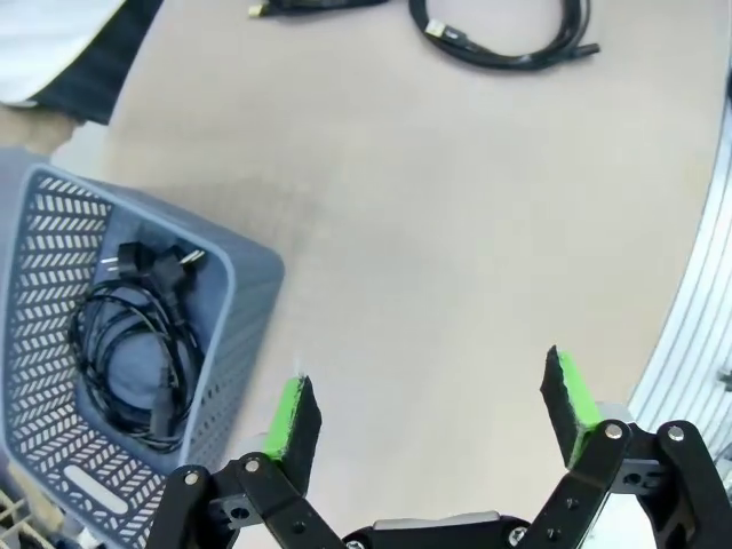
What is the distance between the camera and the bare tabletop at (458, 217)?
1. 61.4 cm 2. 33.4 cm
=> 2. 33.4 cm
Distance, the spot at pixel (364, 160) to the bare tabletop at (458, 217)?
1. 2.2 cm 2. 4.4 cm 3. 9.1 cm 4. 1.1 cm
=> 3. 9.1 cm
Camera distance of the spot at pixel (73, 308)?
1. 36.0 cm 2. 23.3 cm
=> 1. 36.0 cm
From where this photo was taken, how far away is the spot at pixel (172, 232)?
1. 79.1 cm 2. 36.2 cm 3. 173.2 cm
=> 2. 36.2 cm
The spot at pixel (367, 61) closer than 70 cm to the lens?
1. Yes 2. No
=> 1. Yes
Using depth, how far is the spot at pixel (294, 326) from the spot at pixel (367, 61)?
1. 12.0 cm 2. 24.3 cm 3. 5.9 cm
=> 2. 24.3 cm
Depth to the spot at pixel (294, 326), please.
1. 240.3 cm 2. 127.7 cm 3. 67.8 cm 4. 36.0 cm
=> 4. 36.0 cm
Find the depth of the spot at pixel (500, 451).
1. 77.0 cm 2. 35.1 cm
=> 2. 35.1 cm
